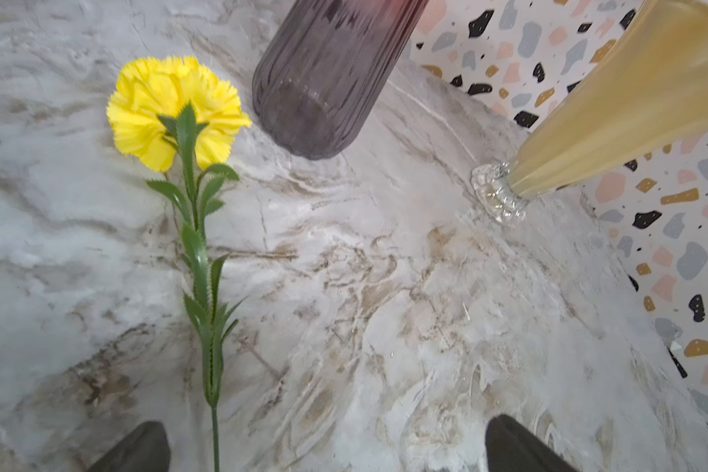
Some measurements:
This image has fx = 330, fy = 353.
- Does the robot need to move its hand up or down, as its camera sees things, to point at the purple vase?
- up
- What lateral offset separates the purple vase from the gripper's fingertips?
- right by 0.5 cm
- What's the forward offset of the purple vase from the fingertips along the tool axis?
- 20.4 cm
